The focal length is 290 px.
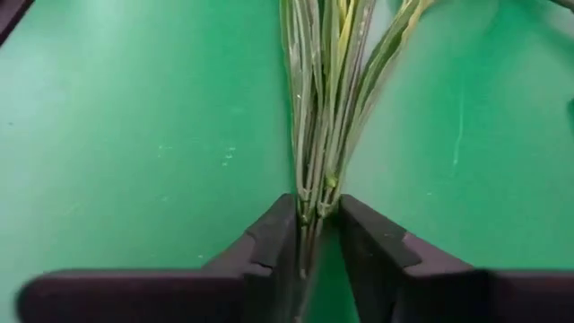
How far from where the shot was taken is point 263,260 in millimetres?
60

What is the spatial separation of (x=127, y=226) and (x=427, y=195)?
10.7cm

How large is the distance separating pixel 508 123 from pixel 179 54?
0.141 meters

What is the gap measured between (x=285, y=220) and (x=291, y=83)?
0.055 metres

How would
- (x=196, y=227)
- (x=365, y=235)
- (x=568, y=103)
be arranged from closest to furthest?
(x=365, y=235)
(x=196, y=227)
(x=568, y=103)

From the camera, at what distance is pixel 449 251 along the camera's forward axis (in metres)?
0.102

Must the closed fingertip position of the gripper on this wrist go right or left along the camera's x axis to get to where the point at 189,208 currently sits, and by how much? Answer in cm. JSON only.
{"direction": "left", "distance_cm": 4.4}

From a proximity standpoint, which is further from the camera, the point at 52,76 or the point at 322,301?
the point at 52,76

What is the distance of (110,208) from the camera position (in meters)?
0.097

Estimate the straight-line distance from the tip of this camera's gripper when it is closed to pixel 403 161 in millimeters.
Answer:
39

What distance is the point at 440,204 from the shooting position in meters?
0.108

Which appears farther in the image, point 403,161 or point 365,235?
point 403,161

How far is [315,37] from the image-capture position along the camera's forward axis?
115mm

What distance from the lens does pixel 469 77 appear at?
0.128m

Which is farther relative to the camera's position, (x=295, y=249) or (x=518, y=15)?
(x=518, y=15)

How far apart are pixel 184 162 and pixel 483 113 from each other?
0.407 feet

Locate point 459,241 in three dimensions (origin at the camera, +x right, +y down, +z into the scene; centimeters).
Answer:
(6.2, 3.0, 10.4)

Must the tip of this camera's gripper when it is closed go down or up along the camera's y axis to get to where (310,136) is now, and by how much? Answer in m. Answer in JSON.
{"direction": "up", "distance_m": 0.027}

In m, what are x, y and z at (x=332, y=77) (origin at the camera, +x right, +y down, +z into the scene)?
(0.017, -0.031, 0.109)

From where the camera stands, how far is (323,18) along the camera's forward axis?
0.118 metres

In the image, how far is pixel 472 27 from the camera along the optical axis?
0.139m

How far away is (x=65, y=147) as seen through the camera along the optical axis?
102 mm

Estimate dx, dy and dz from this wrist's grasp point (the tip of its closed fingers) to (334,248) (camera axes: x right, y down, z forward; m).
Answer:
(0.005, 0.011, -0.014)

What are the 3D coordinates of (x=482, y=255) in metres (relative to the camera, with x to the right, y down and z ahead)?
(0.070, 0.034, 0.103)

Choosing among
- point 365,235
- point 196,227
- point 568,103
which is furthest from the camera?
point 568,103

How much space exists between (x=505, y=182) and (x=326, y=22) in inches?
3.74

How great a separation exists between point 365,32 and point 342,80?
2.7 cm
